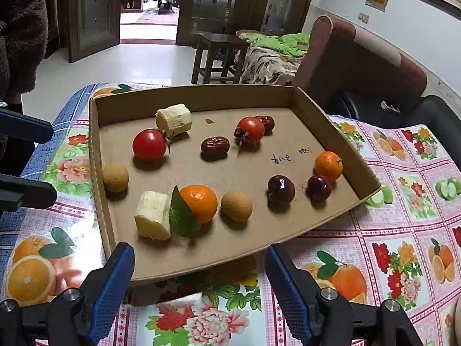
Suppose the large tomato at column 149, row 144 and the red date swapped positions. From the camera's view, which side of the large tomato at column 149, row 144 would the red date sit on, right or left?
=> left
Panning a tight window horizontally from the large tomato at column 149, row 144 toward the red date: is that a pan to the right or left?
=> right
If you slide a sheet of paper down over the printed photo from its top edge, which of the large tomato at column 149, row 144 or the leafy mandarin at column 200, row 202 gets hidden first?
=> the large tomato
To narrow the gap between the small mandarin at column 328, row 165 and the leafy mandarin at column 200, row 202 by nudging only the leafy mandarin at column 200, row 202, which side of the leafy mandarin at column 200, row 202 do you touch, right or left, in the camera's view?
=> left
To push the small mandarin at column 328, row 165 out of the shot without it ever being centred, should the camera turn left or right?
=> left
